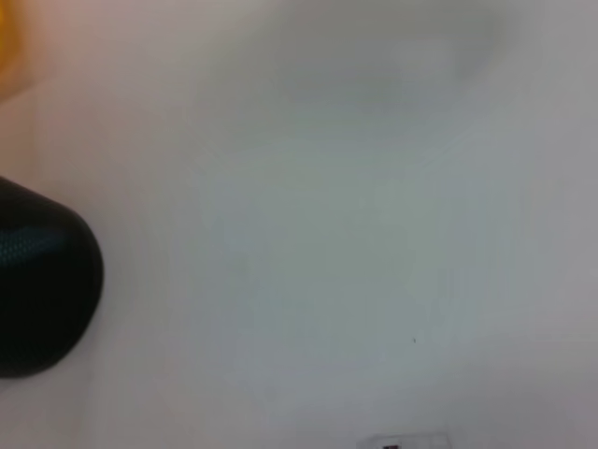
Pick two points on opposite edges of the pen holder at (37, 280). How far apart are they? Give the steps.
Real span ~ 6.7 cm
Edges: (51, 200), (51, 366)
Span in the image = 366 - 200 = 166 px
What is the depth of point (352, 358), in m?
0.208
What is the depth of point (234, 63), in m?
0.252
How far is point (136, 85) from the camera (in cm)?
26.1
